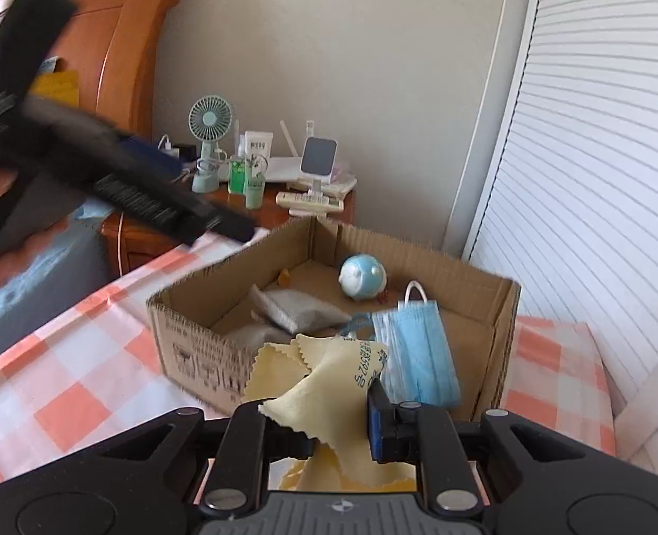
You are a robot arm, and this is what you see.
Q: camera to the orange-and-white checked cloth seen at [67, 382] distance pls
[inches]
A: It's about 10.8 inches away.
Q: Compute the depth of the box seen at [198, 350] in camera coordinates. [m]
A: About 0.254 metres.
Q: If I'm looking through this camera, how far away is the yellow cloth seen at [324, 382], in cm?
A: Looks like 13.3 centimetres.
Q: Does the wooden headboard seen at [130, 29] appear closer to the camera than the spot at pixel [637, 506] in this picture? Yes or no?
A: no
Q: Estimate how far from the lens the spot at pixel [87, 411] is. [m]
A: I'd say 0.256 metres.
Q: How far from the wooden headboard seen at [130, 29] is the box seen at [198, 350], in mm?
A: 818 millimetres or so.
